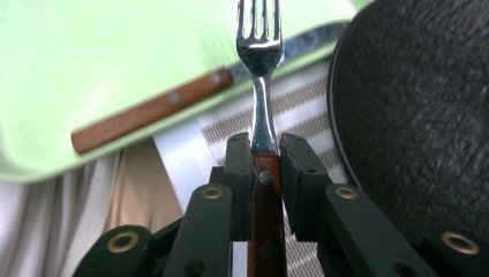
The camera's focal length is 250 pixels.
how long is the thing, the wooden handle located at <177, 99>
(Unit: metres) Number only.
0.097
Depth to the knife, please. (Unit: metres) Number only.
0.140
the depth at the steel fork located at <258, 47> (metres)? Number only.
0.112
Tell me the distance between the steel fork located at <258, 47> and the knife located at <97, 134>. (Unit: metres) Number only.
0.100
